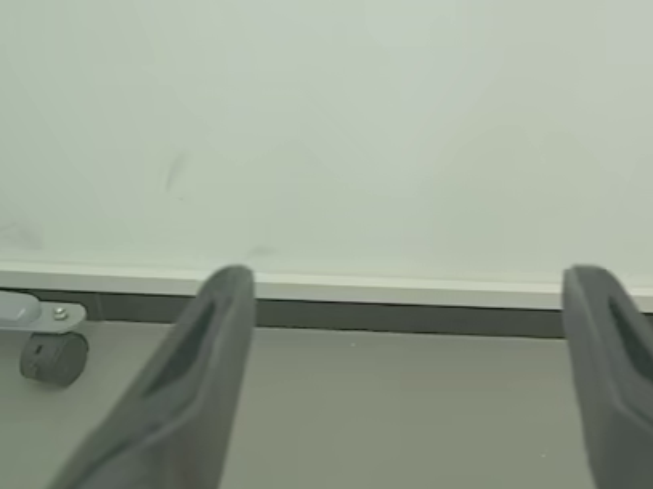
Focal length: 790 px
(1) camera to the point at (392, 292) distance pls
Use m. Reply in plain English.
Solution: Around 0.787 m.
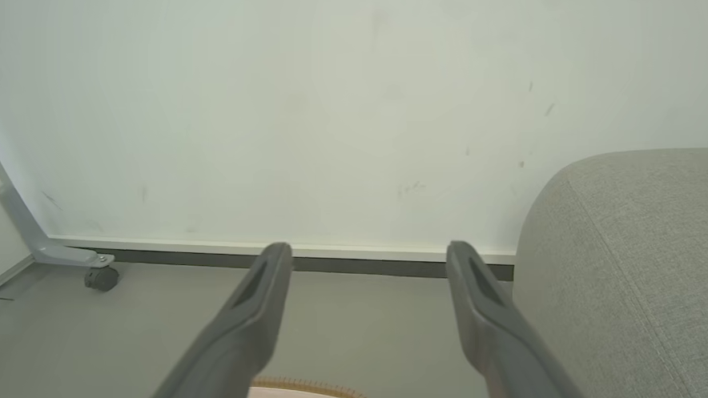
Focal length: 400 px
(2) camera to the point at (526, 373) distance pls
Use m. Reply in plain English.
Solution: Around 0.067 m.
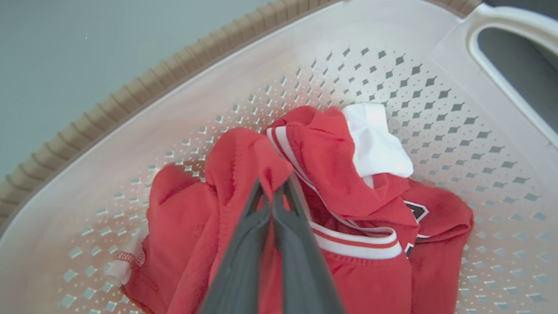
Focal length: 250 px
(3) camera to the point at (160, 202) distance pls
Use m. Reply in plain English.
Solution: Around 0.160 m.
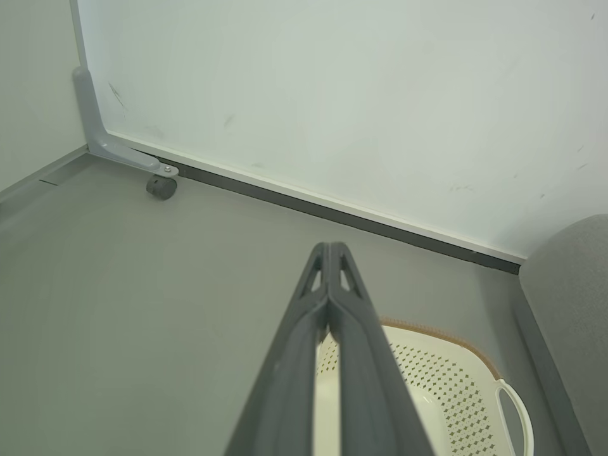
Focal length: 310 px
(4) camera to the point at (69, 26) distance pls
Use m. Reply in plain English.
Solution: Around 0.561 m.
